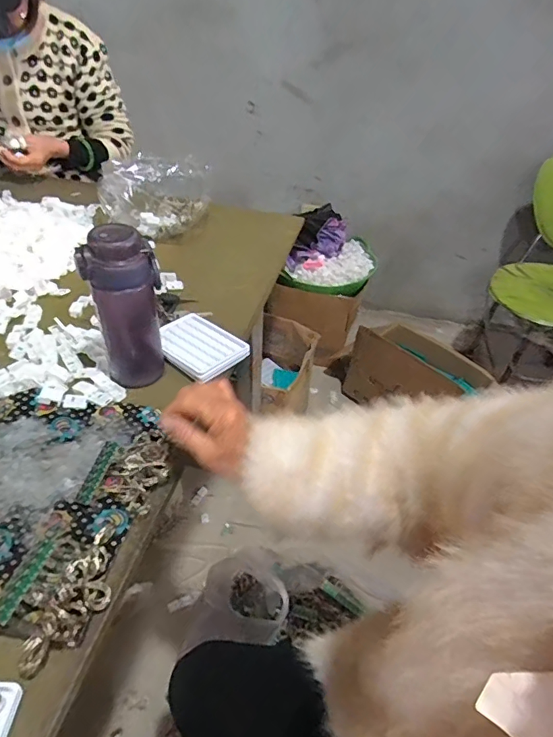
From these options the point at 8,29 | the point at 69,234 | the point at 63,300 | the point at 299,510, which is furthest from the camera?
the point at 8,29

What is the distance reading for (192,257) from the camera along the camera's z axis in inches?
34.11

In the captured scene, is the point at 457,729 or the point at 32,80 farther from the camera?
the point at 32,80

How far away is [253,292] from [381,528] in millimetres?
495

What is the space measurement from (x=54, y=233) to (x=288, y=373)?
77.7cm

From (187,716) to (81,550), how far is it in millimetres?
332

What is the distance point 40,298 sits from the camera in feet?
2.502

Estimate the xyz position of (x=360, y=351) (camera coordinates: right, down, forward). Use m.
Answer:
(0.265, -0.052, 1.467)

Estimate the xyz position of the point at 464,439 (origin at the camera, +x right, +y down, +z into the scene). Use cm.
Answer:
(14.9, 5.7, 36.9)

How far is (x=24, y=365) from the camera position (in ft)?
2.039

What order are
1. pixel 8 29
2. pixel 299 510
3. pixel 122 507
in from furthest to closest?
pixel 8 29
pixel 122 507
pixel 299 510

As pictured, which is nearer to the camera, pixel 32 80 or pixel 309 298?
pixel 32 80

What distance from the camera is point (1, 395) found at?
1.906 ft

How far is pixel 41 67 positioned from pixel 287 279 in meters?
0.859

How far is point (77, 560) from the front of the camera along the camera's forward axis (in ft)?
1.405

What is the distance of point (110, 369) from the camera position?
0.631 metres

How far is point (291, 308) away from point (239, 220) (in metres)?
0.598

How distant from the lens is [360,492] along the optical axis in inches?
16.34

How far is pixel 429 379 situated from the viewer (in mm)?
1303

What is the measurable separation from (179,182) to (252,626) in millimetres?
897

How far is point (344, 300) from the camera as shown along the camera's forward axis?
1549 mm

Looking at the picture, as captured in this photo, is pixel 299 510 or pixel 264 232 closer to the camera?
pixel 299 510

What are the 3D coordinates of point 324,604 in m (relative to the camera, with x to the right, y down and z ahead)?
(0.097, 0.477, 0.937)
